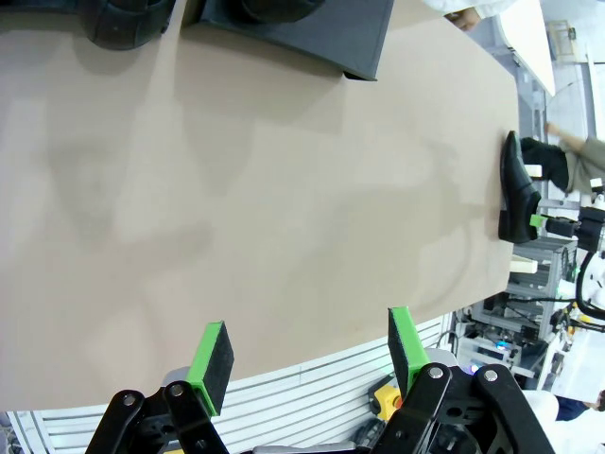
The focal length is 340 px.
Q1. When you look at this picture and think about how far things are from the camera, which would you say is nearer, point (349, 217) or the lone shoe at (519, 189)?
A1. Point (349, 217).

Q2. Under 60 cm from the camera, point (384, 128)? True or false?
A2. True.

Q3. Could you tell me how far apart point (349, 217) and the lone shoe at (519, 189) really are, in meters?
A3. 0.503 m.

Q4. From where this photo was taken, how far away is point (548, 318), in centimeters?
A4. 186.0 cm.

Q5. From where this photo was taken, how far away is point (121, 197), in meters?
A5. 0.288 m.

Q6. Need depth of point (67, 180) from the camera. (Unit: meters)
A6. 0.256 m.

